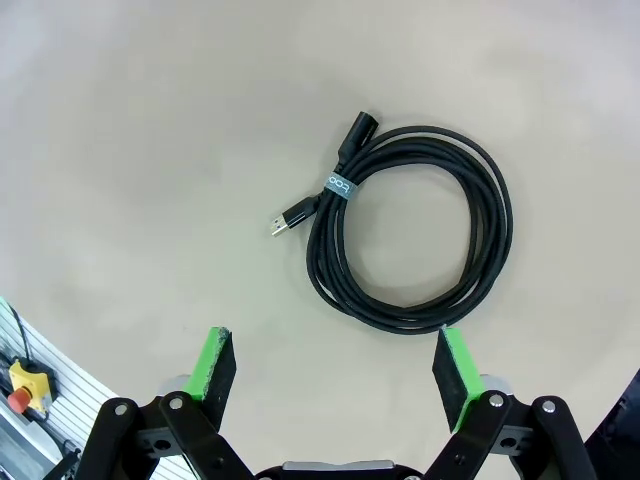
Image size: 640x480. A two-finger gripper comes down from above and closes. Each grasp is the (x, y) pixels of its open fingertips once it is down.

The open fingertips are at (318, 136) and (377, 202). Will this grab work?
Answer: Yes

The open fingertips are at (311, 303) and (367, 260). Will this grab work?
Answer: Yes

